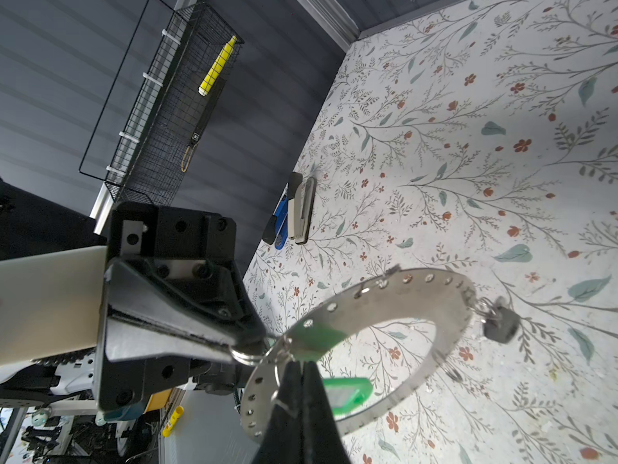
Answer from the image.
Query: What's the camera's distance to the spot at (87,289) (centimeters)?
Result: ~13.6 centimeters
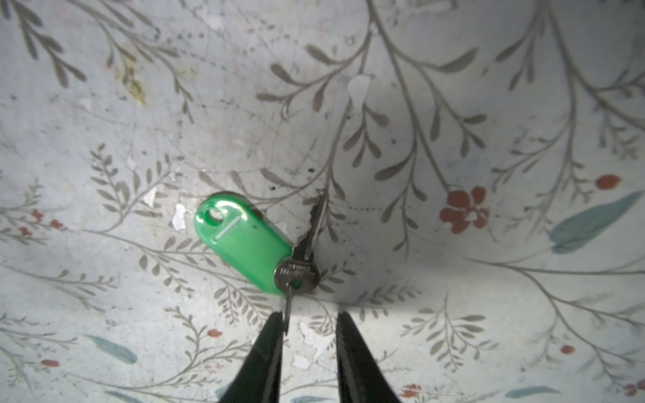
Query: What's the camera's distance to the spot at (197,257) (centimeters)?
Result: ~9.0 centimeters
